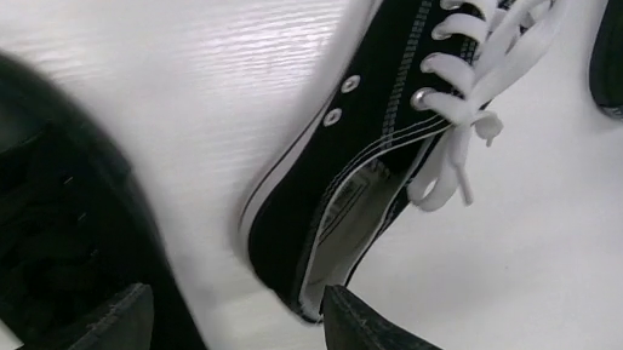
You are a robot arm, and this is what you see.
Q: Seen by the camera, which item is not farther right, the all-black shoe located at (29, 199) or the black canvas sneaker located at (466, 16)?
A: the all-black shoe
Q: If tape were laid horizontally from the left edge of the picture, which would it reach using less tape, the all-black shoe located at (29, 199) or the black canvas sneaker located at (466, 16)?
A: the all-black shoe
